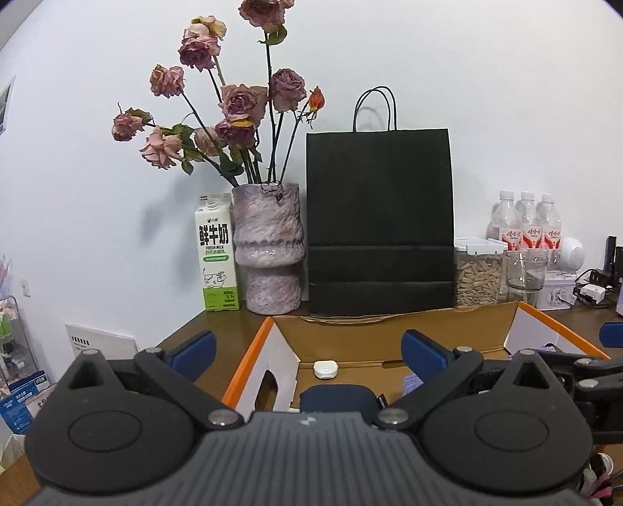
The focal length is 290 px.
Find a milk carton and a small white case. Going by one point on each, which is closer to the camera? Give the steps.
Milk carton: pixel (216, 253), depth ~ 55.1 cm
Small white case: pixel (326, 369), depth ~ 32.0 cm
Compare the depths: 32.0 < 55.1
Answer: small white case
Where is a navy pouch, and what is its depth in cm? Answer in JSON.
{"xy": [338, 396], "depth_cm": 23.3}
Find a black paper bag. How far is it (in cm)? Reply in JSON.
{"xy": [379, 222], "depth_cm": 47.8}
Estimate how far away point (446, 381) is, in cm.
7.3
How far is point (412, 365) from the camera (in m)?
0.125
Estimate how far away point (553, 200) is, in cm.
47.2
